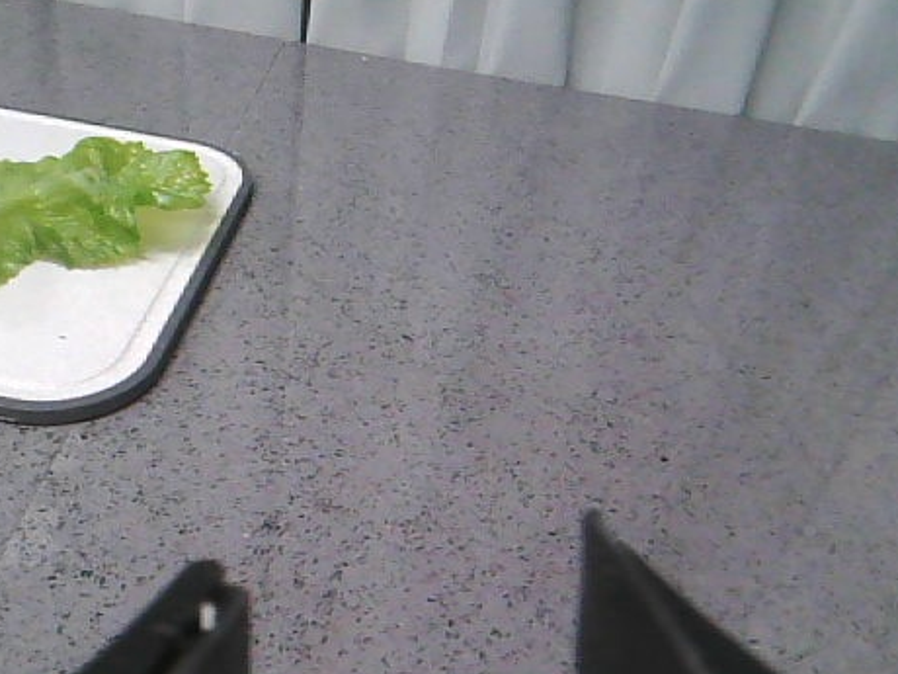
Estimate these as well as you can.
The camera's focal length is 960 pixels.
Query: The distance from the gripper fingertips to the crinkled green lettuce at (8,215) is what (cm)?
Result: ~38.0 centimetres
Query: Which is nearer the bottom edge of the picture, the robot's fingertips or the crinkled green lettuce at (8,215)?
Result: the robot's fingertips
